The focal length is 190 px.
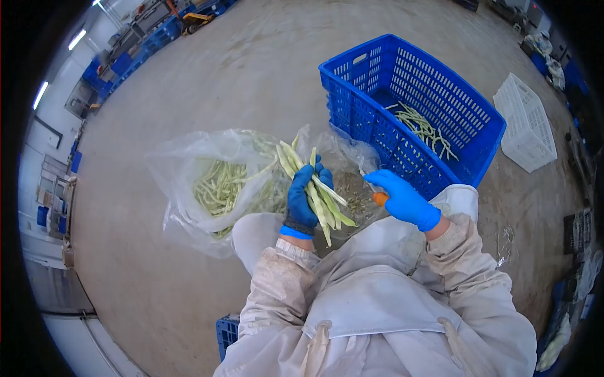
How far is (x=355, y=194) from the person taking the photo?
2.924 ft

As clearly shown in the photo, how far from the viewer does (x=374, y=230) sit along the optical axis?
626mm

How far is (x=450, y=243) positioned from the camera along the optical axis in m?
0.259

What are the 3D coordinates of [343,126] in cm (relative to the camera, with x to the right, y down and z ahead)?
(13.6, -35.0, 88.3)

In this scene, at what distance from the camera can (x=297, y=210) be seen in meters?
0.371

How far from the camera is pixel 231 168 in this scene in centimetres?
70.6

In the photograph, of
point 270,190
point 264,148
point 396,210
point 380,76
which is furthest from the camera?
point 380,76

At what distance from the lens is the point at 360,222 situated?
80.1 cm

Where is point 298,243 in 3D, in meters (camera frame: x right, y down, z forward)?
(-0.032, 0.086, 0.364)

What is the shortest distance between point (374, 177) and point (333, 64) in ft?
1.786

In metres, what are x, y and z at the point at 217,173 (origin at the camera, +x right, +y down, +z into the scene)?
(-0.428, -0.112, 0.769)

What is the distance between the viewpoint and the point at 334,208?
346 mm

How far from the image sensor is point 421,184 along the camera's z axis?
0.644m

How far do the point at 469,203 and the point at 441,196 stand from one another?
91 mm

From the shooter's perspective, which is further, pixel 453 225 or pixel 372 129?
pixel 372 129

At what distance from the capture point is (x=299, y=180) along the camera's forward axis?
37.5 cm

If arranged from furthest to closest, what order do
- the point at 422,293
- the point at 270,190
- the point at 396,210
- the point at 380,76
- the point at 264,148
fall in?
1. the point at 380,76
2. the point at 264,148
3. the point at 270,190
4. the point at 396,210
5. the point at 422,293

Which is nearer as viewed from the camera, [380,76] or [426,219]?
[426,219]

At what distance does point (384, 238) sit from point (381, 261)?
0.418 ft

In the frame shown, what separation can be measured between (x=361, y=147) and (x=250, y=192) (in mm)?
503

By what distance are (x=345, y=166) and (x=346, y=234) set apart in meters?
0.286

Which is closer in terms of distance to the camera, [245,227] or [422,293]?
[422,293]

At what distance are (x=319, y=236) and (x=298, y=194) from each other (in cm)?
52.3
